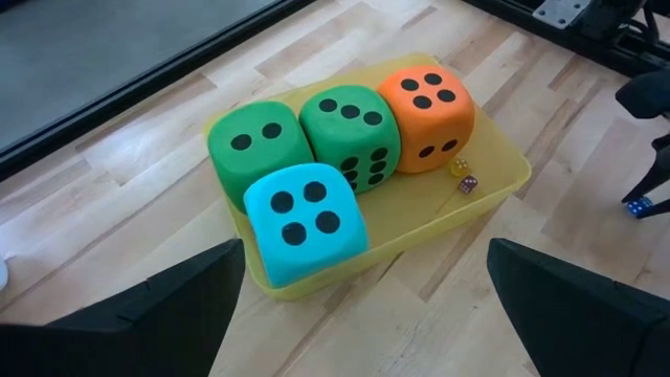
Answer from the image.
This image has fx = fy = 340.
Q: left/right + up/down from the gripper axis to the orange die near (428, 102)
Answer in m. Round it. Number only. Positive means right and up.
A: (0.07, 0.03)
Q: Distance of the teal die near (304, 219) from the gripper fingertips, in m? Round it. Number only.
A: 0.14
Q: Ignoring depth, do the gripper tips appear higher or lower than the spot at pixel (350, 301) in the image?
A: higher
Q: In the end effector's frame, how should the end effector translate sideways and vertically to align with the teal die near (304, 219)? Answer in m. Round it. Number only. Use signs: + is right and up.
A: (-0.03, -0.05)
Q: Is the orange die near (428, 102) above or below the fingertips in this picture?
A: above
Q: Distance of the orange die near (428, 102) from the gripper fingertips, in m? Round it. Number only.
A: 0.24
